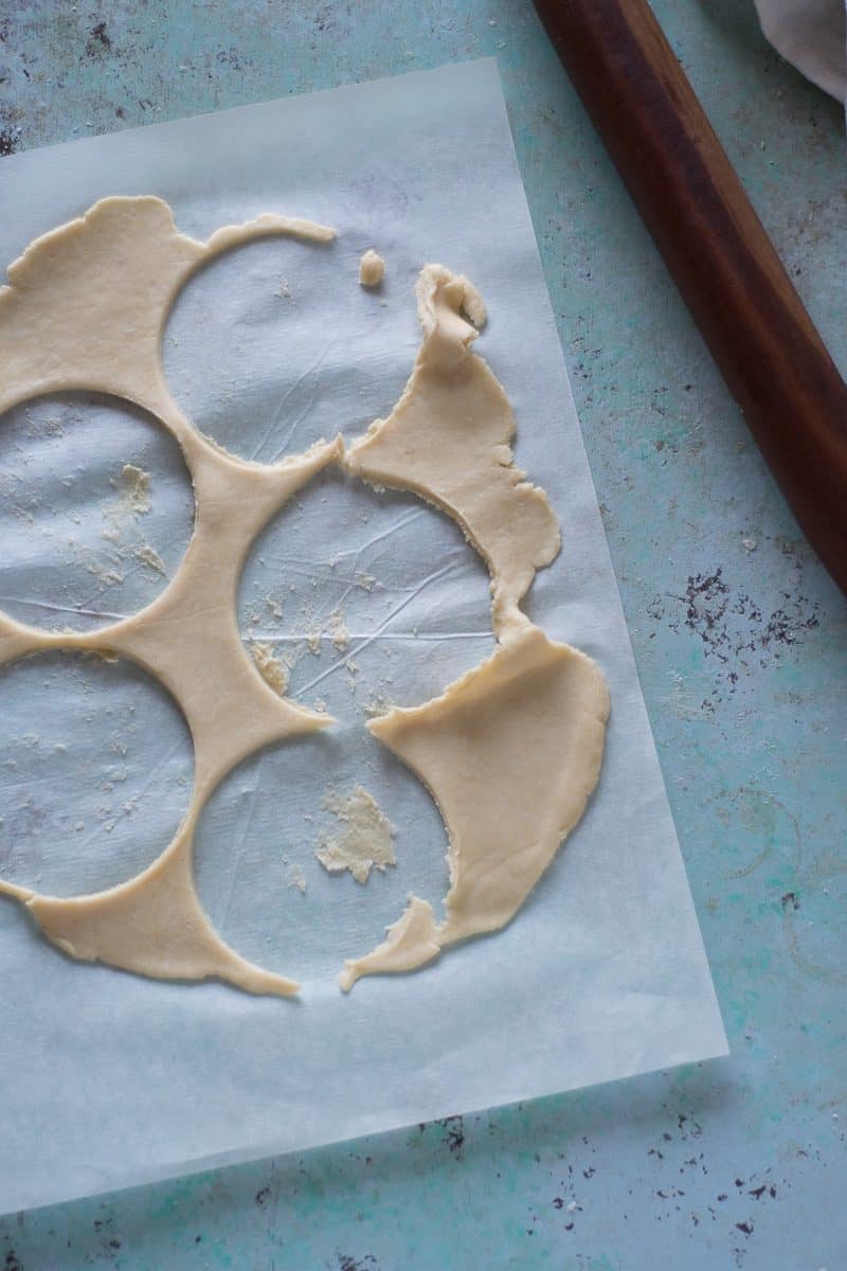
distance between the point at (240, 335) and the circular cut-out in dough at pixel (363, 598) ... 0.12 m
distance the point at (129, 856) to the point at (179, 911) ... 0.03 m
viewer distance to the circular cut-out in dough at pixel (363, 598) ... 0.75 m
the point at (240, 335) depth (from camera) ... 0.76 m
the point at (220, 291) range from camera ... 0.76 m
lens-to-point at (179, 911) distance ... 0.73 m
